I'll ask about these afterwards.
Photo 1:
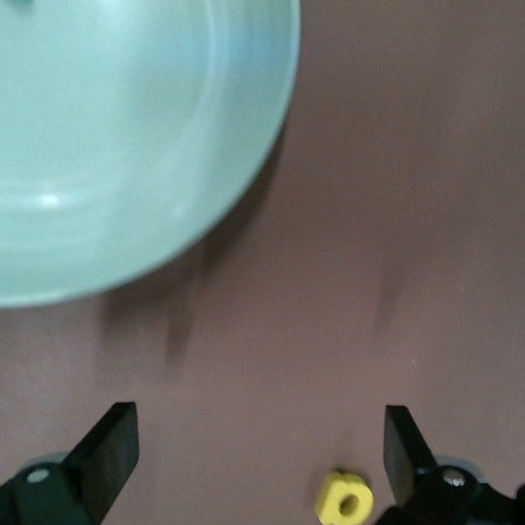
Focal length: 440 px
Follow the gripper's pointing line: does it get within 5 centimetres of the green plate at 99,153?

no

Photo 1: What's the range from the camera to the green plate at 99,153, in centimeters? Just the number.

16.6

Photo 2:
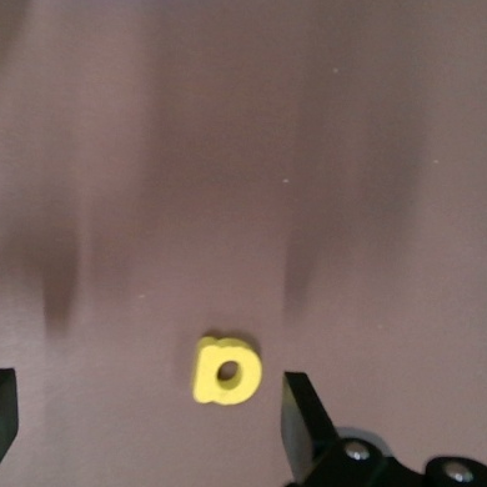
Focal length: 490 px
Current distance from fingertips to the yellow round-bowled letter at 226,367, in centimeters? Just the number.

3.7

